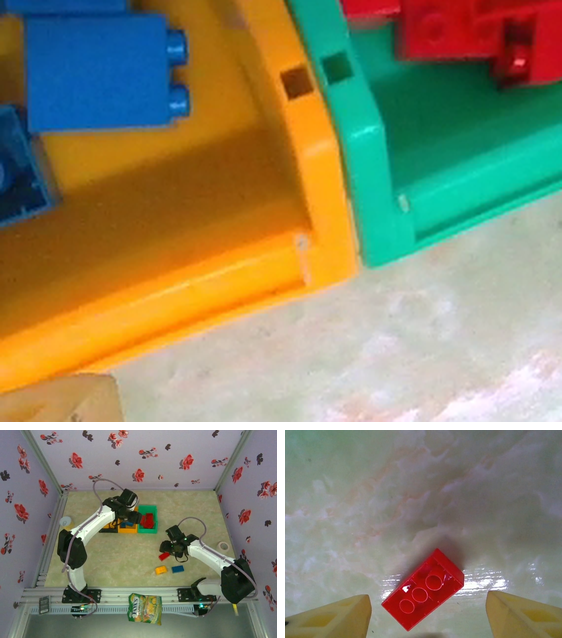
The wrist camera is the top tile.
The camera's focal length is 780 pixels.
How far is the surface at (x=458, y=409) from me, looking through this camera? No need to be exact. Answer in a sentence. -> Measured from the camera, the surface at (x=458, y=409) is 27 centimeters away.
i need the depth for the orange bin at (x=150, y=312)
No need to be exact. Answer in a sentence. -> The orange bin at (x=150, y=312) appears at a camera distance of 22 centimeters.
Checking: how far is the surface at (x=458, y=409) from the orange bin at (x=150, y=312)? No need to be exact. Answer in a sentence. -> From the surface at (x=458, y=409) to the orange bin at (x=150, y=312) it is 11 centimeters.
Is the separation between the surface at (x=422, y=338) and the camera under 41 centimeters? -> Yep
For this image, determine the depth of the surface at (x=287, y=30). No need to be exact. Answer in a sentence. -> In camera coordinates, the surface at (x=287, y=30) has a depth of 18 centimeters.
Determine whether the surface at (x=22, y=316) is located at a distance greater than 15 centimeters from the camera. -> Yep
